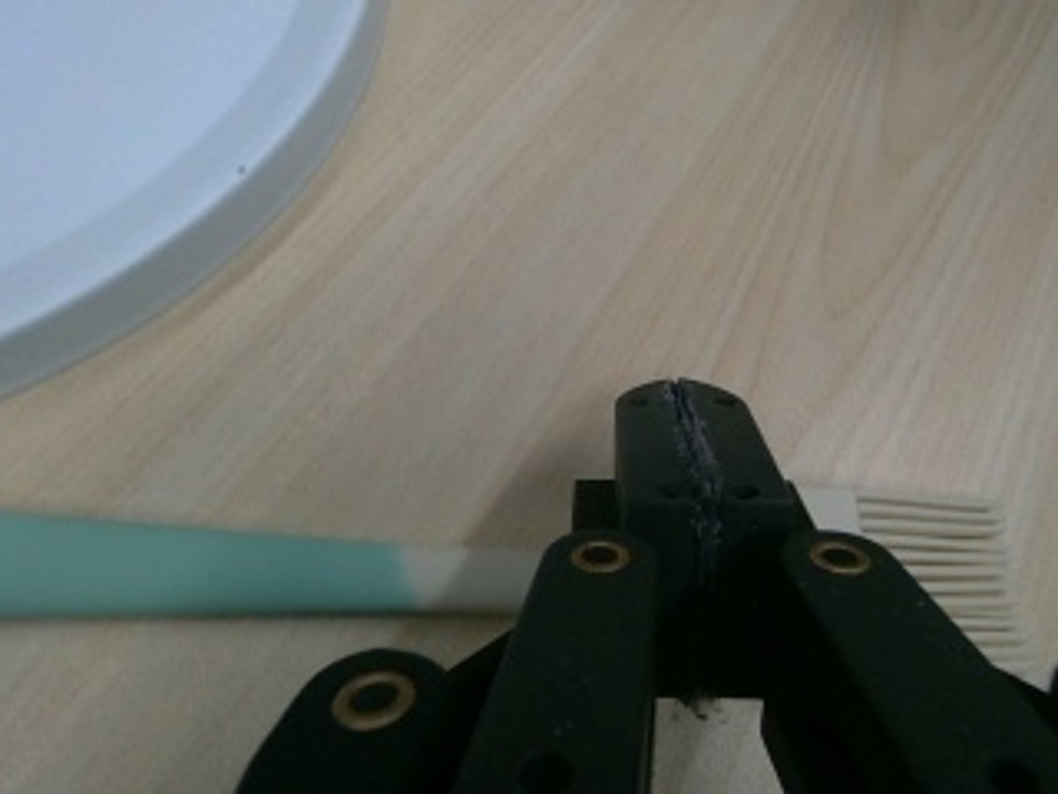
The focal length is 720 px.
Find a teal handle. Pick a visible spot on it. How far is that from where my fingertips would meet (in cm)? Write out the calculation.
Where the fingertips would meet: at (673, 445), depth ≈ 11.4 cm
Teal handle: at (1, 564), depth ≈ 9.3 cm
Forward = object depth − fingertip depth = 9.3 − 11.4 = -2.1 cm
Right of the fingertips ≈ -9.0 cm
Down from the fingertips ≈ 1.4 cm
Straight-line distance = √(forward² + right² + down²) = √((-2.1)² + (-9.0)² + 1.4²) = 9.3 cm
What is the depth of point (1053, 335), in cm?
14.0
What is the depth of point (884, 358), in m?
0.133
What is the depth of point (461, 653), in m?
0.103
